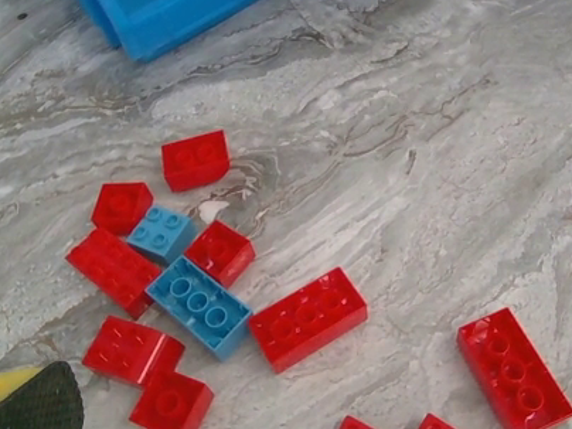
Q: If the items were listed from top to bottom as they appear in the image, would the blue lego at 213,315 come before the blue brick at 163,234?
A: No
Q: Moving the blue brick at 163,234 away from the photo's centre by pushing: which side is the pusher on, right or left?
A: Right
